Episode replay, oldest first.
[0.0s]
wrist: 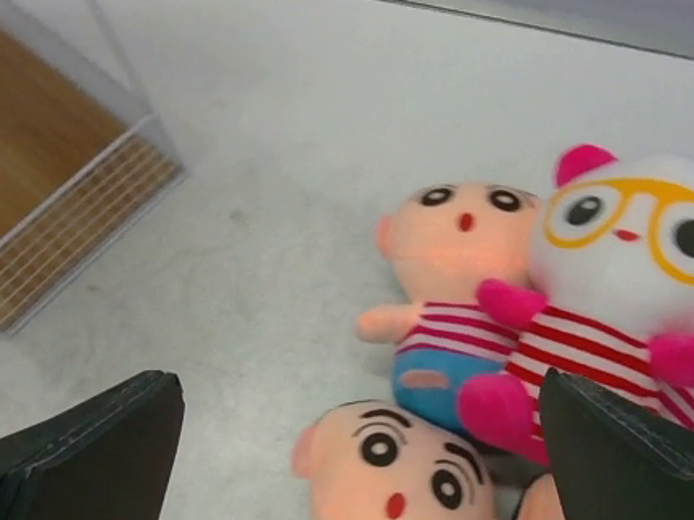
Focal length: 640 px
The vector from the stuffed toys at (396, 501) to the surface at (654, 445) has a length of 25.6cm.
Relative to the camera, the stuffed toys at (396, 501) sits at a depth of 32.7cm.
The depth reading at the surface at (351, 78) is 58.1cm.
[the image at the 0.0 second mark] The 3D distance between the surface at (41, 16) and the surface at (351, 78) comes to 33.1cm.
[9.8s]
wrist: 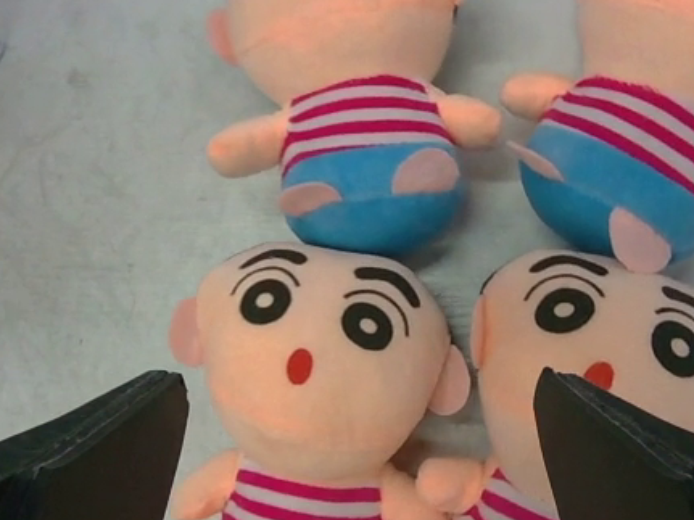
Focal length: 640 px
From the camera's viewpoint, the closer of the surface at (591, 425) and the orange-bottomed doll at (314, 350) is the surface at (591, 425).
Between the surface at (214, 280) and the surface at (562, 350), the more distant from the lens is the surface at (214, 280).
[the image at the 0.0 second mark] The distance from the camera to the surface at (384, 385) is 45.0cm.
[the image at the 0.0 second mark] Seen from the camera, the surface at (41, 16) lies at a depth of 65.4cm.
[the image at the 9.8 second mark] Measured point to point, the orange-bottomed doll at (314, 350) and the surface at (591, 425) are 15.0cm apart.
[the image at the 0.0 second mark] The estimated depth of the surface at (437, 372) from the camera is 36.8cm.
